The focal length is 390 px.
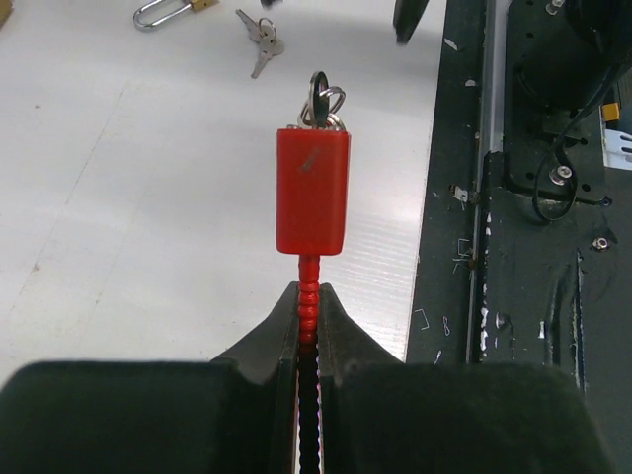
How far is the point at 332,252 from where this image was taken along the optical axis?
96mm

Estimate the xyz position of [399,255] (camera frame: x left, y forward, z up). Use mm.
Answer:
(-54, 254, -8)

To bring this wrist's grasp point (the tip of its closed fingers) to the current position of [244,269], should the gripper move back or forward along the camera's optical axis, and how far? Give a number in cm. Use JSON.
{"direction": "forward", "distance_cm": 9.6}

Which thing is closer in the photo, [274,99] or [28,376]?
[28,376]

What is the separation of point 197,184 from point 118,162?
0.194 feet

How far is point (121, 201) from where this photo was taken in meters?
0.258

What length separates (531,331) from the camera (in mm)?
238

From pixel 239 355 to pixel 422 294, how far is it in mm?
203

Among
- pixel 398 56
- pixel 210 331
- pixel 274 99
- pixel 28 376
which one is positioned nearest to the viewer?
pixel 28 376

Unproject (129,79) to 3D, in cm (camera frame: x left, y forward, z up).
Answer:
(14.7, 29.6, 12.7)

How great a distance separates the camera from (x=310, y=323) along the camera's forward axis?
10.3 cm

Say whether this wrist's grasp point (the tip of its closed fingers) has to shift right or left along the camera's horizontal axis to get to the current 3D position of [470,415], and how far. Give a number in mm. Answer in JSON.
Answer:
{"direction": "right", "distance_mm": 16}

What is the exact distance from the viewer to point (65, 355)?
221 millimetres

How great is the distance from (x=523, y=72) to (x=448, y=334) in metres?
0.210

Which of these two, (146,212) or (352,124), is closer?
(146,212)

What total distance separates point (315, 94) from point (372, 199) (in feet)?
0.557

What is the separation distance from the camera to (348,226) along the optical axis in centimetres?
26.0

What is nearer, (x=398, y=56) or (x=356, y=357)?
(x=356, y=357)

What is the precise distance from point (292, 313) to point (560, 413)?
0.081 metres

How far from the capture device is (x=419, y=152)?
0.285 m

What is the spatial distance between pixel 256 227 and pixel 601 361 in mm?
231

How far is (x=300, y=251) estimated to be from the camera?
0.095 m

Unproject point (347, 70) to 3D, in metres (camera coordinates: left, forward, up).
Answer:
(-0.023, 0.310, 0.140)

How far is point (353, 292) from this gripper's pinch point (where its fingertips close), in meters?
0.098

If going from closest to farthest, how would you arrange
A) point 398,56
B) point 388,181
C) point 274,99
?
point 388,181 → point 274,99 → point 398,56

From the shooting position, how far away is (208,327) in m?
0.231

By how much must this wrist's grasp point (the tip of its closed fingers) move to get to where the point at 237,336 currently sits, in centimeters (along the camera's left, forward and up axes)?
(4.5, 8.1, -3.7)
